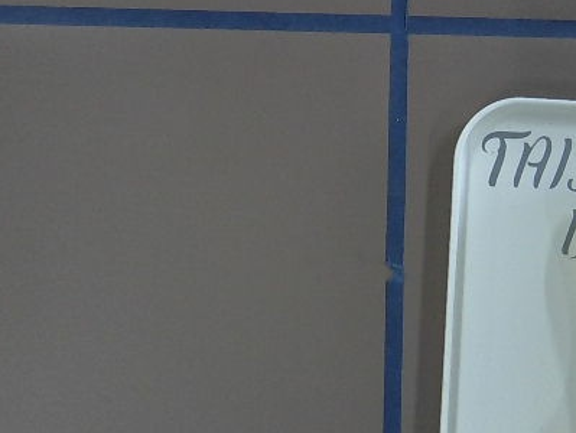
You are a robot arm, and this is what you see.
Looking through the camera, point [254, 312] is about 37 centimeters away.
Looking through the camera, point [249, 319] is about 37 centimeters away.
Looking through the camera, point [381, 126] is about 36 centimeters away.
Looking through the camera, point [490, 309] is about 37 centimeters away.
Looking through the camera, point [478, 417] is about 37 centimeters away.
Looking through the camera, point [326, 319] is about 37 centimeters away.
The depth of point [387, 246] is 37 centimeters.
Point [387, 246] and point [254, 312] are 8 centimeters apart.
